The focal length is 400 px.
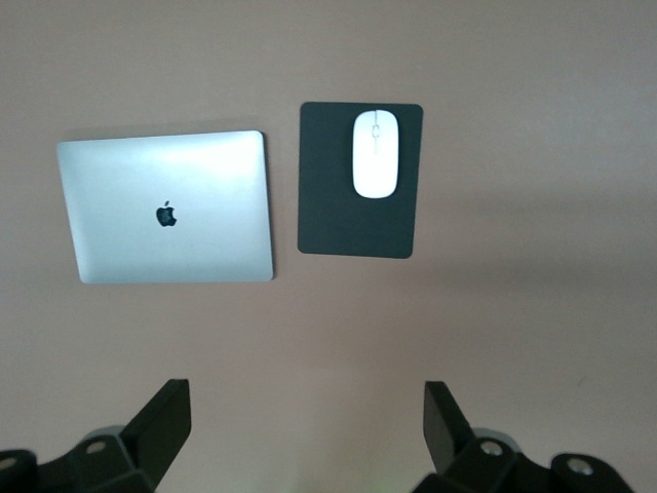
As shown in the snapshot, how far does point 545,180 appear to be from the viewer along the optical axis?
0.531 metres

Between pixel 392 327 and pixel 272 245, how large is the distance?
8.46 inches

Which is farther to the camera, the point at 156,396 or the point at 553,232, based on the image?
the point at 553,232

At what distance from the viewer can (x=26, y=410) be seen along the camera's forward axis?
0.683m

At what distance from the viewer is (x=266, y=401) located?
639 millimetres

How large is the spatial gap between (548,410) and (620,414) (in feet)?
0.339

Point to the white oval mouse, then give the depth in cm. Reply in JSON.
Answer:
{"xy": [376, 154], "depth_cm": 52.1}

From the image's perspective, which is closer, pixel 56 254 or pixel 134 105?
pixel 134 105

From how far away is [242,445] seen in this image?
2.166 feet

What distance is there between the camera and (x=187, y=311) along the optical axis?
618mm

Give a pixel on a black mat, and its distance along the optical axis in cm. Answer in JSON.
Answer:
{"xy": [354, 222], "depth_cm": 56.6}

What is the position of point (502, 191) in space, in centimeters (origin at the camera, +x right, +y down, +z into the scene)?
(23.2, -8.1, 53.9)

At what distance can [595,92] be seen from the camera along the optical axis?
0.503 meters

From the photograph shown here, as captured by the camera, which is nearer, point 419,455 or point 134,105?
point 134,105

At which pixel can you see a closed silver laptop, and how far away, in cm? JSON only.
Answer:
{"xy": [163, 204], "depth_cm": 57.8}

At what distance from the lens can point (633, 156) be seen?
51.5 cm

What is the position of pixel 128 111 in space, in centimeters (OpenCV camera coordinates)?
(-28.8, -19.8, 56.0)

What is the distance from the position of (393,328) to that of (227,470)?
38.4cm

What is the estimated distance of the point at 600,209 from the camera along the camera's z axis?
0.532 m

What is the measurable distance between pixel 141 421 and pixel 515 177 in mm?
537
